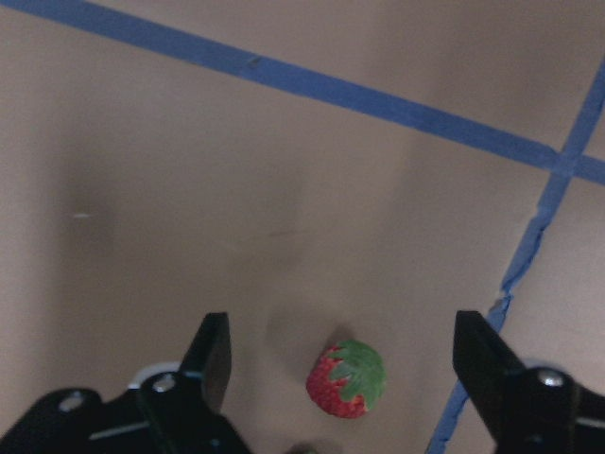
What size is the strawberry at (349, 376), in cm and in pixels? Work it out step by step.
True span ≈ 3.2 cm
Edge pixels: (326, 412), (369, 347)
Apparent span = √((369 − 326)² + (412 − 347)²) = 78 px
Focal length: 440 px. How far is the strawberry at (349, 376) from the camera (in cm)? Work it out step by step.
Depth = focal length × true span / apparent span = 440 × 3.2 / 78 = 18.1 cm
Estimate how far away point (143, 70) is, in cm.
16.4
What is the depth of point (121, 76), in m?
0.164
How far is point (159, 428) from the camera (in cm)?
8.8
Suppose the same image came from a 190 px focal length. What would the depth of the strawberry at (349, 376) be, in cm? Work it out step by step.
Depth = focal length × true span / apparent span = 190 × 3.2 / 78 = 7.8 cm
